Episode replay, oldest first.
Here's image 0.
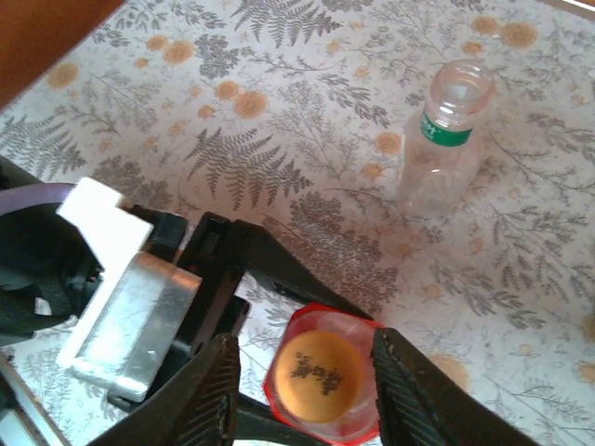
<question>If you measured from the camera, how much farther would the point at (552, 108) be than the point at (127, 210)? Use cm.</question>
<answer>25.9 cm.</answer>
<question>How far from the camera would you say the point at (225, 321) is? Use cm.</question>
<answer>Approximately 21.0 cm.</answer>
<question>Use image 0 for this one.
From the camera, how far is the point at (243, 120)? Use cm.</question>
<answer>Somewhere near 43.8 cm.</answer>
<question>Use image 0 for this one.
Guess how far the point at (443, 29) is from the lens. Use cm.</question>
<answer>Roughly 44.4 cm from the viewpoint.</answer>
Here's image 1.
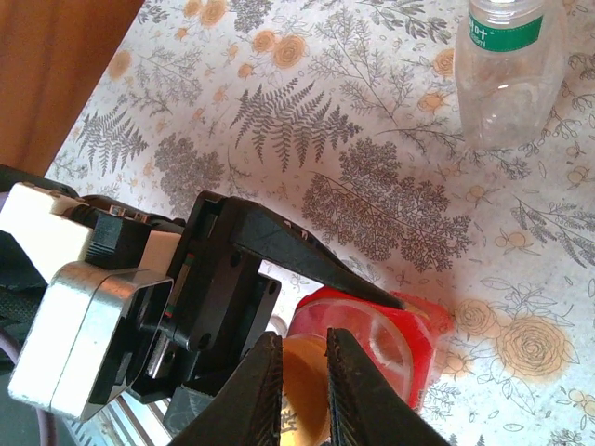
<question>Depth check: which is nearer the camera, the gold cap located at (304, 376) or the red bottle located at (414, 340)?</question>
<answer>The closer one is the gold cap.</answer>
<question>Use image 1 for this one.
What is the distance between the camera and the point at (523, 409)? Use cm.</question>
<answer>The depth is 25.1 cm.</answer>
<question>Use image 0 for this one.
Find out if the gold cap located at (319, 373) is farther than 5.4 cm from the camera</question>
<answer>Yes.</answer>
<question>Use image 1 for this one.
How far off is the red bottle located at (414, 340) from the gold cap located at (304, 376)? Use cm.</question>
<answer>The distance is about 5.7 cm.</answer>
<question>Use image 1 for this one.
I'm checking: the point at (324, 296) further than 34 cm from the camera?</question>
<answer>No.</answer>
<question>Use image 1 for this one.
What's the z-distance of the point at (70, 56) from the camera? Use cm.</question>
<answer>Maybe 56.5 cm.</answer>
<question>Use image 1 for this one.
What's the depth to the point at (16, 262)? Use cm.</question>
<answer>Roughly 17.0 cm.</answer>
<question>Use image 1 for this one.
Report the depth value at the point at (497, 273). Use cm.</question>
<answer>The point at (497, 273) sits about 27.4 cm away.</answer>
